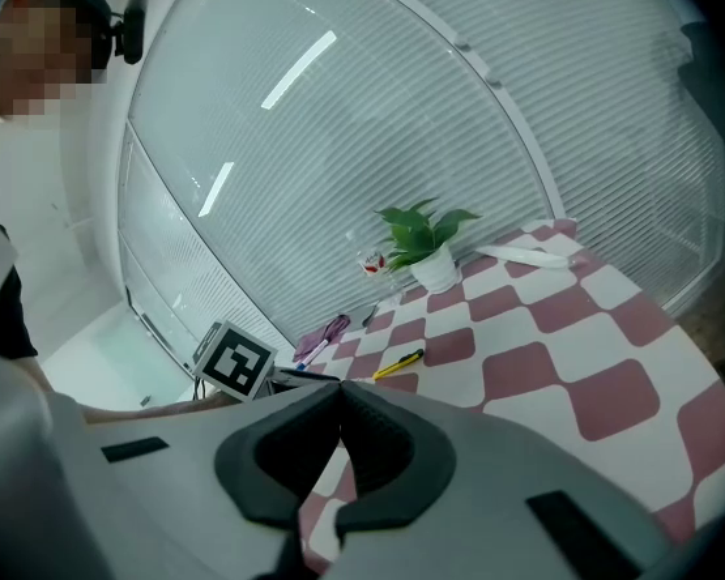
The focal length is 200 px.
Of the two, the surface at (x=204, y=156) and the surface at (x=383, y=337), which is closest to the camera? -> the surface at (x=383, y=337)
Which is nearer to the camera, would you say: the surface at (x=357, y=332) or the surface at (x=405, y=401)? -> the surface at (x=405, y=401)
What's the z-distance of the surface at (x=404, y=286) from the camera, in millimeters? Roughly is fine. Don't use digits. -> five hundred eighty-one millimetres
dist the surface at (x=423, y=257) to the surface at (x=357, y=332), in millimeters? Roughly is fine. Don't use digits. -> two hundred seventy-five millimetres
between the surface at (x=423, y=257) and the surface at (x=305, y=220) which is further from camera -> the surface at (x=305, y=220)
